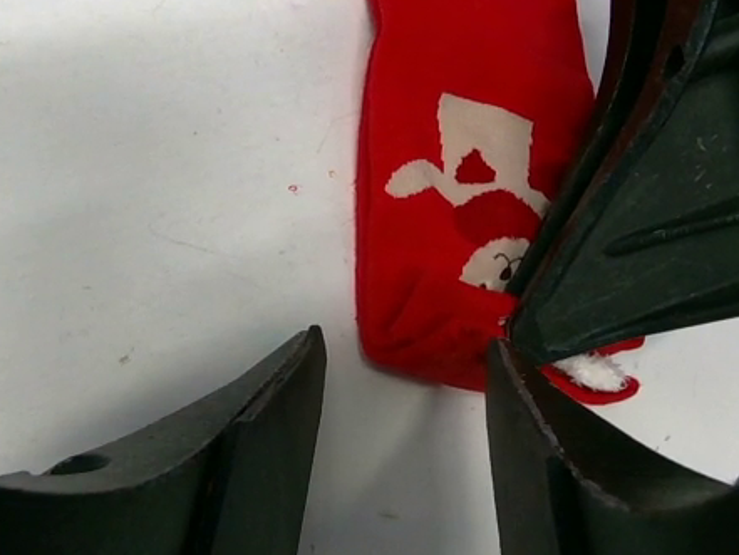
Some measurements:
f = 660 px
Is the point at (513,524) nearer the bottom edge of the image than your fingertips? yes
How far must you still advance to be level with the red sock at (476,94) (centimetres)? approximately 7.9cm
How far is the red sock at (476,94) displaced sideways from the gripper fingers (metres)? right 0.019m
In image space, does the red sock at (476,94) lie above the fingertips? yes
